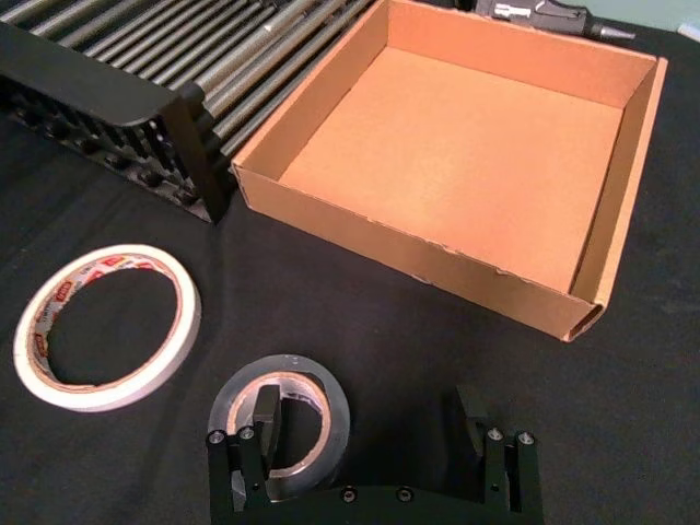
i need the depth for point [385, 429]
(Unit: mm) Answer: 198 millimetres.
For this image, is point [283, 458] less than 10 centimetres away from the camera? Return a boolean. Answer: False
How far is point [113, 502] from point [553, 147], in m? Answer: 0.319 metres.
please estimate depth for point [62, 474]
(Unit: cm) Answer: 19.2 centimetres.
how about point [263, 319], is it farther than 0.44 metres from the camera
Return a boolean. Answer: False
